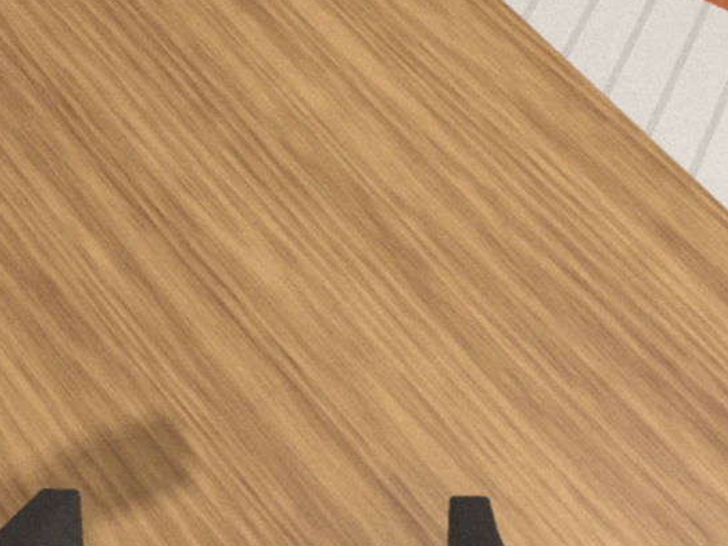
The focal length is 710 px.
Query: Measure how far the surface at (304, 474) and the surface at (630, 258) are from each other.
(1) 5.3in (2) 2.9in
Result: (1) 5.3in
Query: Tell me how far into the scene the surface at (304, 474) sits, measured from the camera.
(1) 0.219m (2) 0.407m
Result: (1) 0.219m
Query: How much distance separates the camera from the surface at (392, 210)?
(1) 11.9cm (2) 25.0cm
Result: (2) 25.0cm
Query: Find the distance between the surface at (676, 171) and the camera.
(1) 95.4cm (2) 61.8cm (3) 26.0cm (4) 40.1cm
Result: (3) 26.0cm
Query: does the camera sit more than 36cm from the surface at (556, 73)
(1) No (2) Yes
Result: (1) No
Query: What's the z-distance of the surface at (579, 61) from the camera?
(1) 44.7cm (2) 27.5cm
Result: (2) 27.5cm
